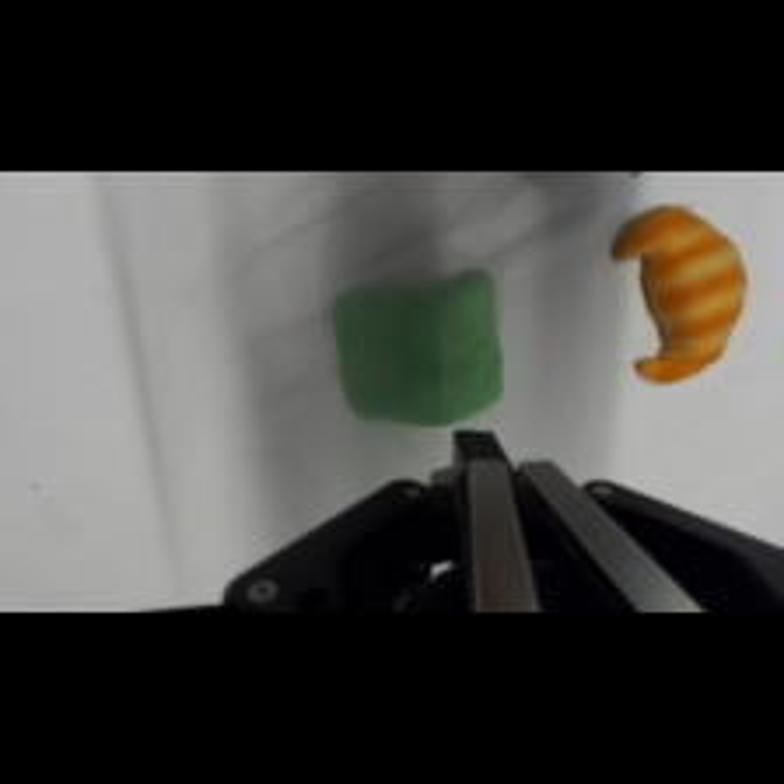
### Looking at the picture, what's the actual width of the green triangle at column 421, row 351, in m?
0.099

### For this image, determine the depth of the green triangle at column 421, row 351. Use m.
0.234

